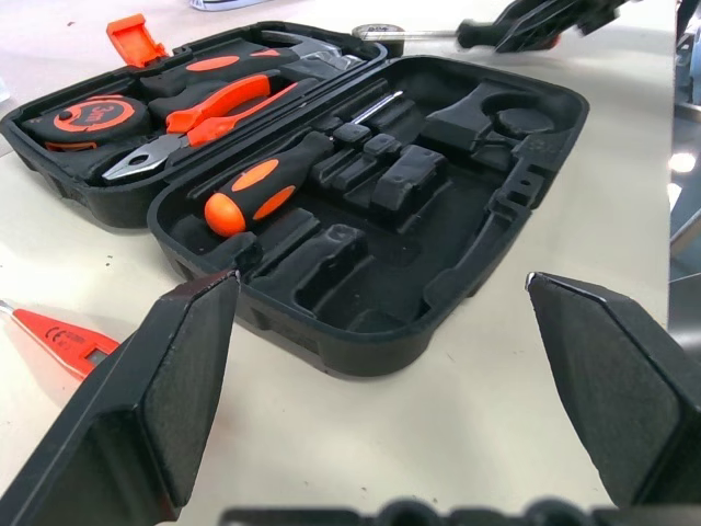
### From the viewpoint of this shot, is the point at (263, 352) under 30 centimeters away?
yep

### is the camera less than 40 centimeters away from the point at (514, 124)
yep

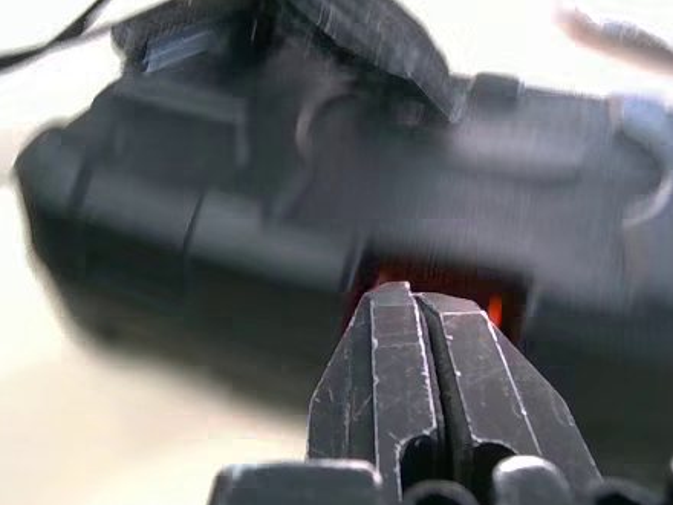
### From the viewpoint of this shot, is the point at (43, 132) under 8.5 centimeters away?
nope

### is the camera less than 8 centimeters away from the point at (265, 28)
nope

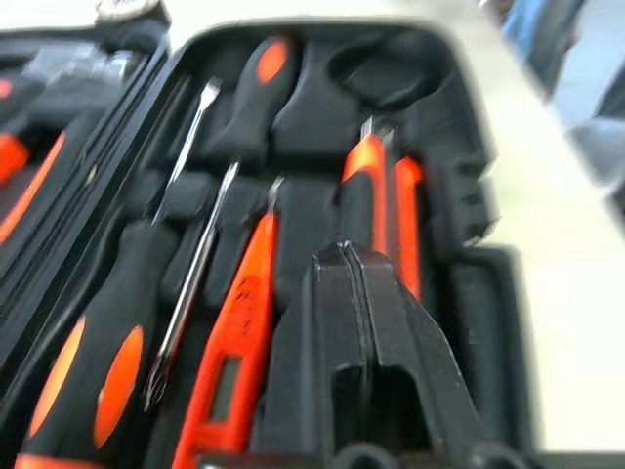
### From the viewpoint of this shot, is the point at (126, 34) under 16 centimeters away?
nope

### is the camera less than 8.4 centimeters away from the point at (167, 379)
nope

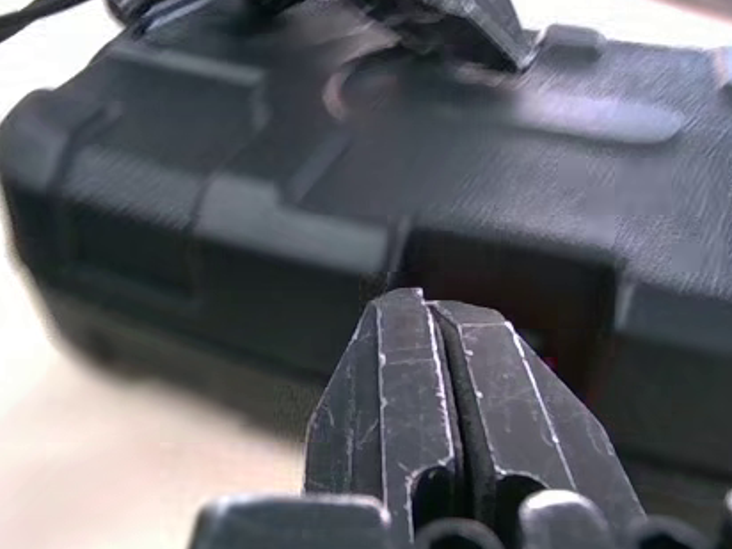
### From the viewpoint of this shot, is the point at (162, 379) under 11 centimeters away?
nope

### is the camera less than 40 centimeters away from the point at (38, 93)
yep

